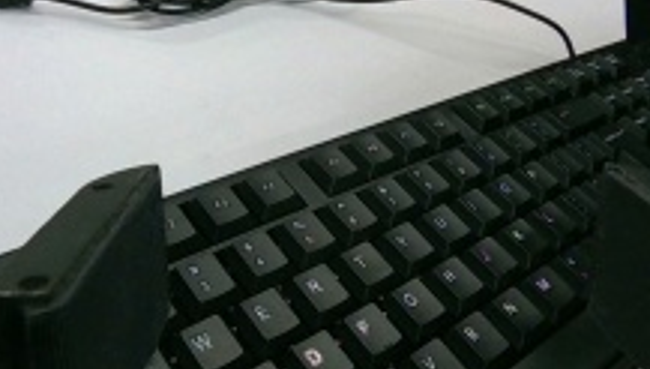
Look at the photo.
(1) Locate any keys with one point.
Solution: x=375, y=250
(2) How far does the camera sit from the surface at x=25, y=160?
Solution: 23.3cm, roughly.
